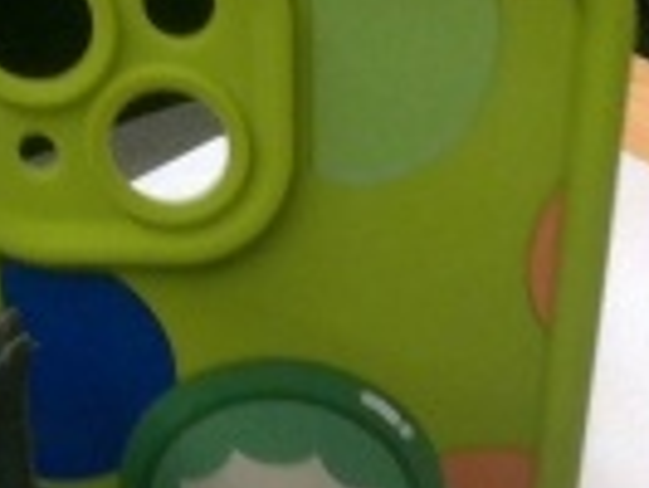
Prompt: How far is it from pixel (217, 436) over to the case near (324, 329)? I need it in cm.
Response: 2.0

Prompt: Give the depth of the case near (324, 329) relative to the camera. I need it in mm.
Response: 122

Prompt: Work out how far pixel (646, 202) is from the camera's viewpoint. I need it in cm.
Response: 45.7

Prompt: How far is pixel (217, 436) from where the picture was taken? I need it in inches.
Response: 5.1

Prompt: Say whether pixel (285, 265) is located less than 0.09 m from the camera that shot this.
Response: No.

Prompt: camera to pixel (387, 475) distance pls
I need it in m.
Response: 0.130

